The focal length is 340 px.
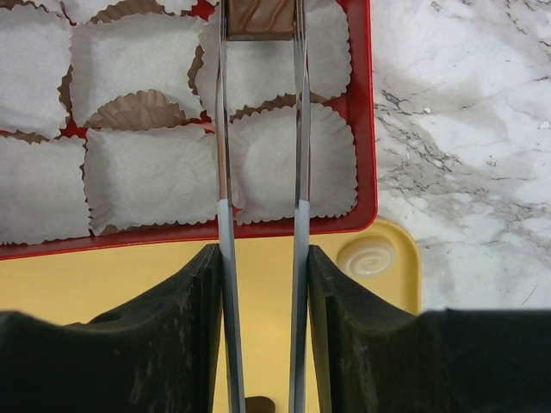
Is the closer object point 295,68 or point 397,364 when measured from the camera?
point 397,364

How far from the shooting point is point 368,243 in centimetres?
22.3

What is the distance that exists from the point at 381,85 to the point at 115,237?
0.615ft

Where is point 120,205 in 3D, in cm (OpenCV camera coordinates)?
(-10.4, -0.2, 22.3)

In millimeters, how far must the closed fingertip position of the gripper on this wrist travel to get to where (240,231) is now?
39

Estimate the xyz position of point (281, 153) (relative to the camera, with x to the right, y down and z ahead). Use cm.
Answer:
(0.2, -3.6, 21.8)

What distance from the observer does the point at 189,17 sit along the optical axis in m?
0.191

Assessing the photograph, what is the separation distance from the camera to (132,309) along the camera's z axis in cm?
8.0

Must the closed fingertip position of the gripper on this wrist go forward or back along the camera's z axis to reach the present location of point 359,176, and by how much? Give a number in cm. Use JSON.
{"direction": "forward", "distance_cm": 5.4}

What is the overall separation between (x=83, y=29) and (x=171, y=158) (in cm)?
8.6

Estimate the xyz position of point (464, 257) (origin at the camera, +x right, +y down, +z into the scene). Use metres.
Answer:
(0.132, 0.035, 0.237)

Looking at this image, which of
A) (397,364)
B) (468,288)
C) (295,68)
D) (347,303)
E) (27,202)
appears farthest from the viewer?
(468,288)

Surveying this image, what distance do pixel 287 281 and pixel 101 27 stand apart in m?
0.194

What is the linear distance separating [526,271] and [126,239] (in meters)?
0.268

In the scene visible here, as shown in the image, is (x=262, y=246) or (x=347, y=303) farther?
(x=262, y=246)

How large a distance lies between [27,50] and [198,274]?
20.2 centimetres

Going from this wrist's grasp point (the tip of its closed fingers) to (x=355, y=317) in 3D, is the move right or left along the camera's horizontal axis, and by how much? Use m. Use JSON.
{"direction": "right", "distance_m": 0.022}

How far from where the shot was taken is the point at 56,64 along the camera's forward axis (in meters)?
0.206

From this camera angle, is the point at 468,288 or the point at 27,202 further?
the point at 468,288

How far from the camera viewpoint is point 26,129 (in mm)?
202

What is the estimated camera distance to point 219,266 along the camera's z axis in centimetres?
13.0

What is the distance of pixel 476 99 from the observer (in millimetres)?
218

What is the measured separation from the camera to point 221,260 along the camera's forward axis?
0.434 feet

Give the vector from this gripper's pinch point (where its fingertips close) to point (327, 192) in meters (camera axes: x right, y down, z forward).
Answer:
(0.038, -0.030, 0.068)

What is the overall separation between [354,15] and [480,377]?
19.3 cm

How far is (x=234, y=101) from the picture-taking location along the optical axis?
20.5 cm

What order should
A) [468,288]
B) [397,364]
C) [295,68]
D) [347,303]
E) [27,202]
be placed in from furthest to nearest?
[468,288], [27,202], [295,68], [347,303], [397,364]
